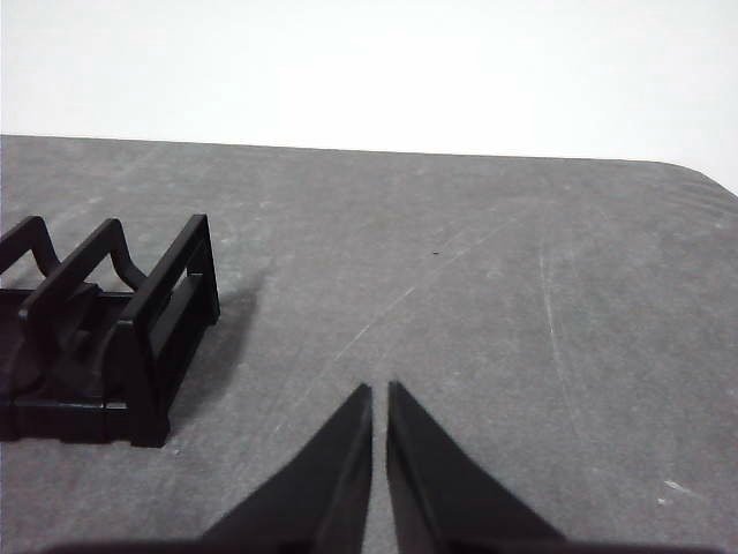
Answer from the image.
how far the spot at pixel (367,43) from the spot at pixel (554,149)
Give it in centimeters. I'd say 28.5cm.
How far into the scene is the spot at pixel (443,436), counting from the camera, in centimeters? It's roughly 9.3cm from the lens.
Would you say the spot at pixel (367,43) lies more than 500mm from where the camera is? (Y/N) Y
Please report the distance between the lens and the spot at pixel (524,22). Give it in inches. The spot at pixel (524,22) sits about 24.8in away.
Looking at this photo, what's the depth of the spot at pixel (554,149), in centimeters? Approximately 70.9cm.
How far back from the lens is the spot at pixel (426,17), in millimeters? Its depth is about 628mm.
